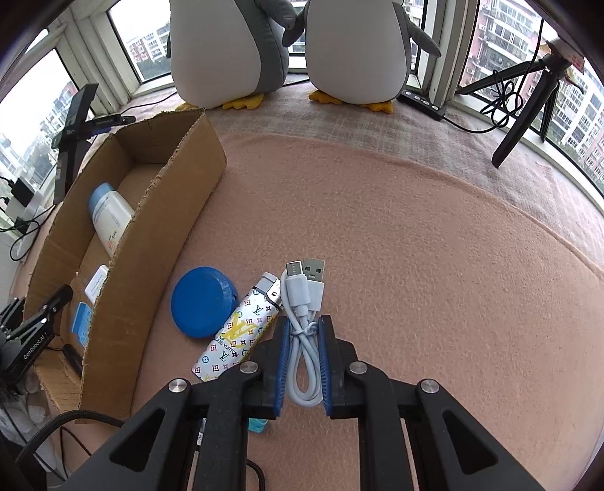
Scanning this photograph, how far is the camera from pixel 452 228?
0.161 m

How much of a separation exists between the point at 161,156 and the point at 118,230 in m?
0.106

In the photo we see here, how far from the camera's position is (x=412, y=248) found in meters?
0.158

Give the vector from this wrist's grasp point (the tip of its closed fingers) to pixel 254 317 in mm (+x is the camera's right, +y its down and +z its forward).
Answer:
(-30, -3, 6)

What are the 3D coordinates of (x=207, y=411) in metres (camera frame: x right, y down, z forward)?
(-0.032, 0.049, 0.061)

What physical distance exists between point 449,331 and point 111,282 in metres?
0.215

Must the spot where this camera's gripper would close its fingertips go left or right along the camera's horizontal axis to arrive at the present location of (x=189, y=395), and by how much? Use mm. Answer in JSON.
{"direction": "left", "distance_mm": 39}

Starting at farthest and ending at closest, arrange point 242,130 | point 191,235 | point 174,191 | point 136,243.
1. point 242,130
2. point 191,235
3. point 174,191
4. point 136,243

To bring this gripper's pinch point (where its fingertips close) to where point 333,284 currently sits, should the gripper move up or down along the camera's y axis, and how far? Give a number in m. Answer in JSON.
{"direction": "up", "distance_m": 0.022}

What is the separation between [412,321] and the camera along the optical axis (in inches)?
5.47

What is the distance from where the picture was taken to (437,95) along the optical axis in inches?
8.51

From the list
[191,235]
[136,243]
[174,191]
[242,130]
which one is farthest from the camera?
[242,130]

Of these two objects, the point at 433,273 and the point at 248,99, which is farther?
the point at 248,99

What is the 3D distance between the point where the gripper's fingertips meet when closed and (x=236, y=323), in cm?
4.1

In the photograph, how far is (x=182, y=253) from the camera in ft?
0.566

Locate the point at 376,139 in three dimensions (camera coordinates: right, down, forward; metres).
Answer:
(0.076, -0.126, 0.208)

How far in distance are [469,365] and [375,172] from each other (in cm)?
17.3

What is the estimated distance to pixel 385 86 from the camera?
0.193m

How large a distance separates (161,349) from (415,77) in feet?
1.478

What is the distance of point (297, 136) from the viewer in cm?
21.1

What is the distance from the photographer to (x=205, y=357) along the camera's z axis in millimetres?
122

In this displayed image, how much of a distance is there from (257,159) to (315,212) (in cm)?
8.5

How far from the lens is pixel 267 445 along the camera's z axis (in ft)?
0.379

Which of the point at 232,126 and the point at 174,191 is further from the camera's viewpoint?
the point at 232,126

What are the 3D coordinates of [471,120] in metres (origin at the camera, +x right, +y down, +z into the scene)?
(0.239, -0.202, 0.220)

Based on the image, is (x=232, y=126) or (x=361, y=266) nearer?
(x=361, y=266)

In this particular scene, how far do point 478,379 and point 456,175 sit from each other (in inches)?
7.32
